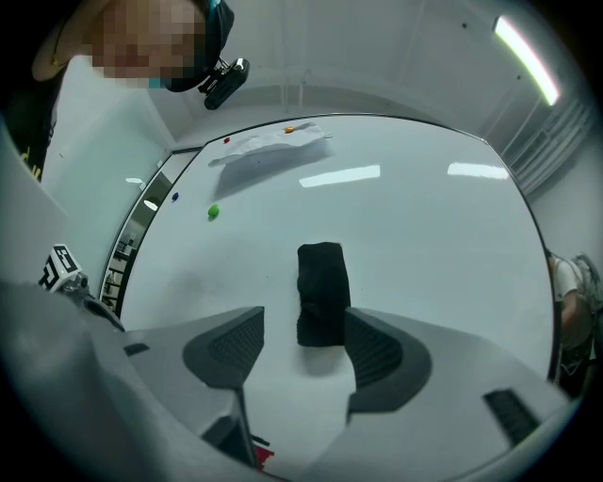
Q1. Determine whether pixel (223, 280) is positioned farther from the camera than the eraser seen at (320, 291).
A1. yep

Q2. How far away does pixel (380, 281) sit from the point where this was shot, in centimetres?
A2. 16.0 centimetres.

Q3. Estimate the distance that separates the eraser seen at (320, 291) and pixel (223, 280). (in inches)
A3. approx 6.4 inches

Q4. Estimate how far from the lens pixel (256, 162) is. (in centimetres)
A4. Roughly 34.2 centimetres.

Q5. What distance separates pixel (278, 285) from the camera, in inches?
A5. 7.4 inches, roughly.

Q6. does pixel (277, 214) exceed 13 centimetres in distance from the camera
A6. yep

